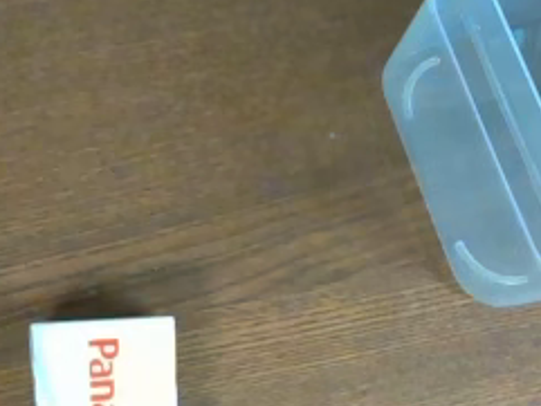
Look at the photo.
Of point (537, 61) and point (14, 312), nearest the camera position is point (14, 312).
Taking depth into account, point (537, 61) and point (160, 277) are 187 mm apart.
Relative to the camera, point (434, 245) sits at a depth of 305 mm.
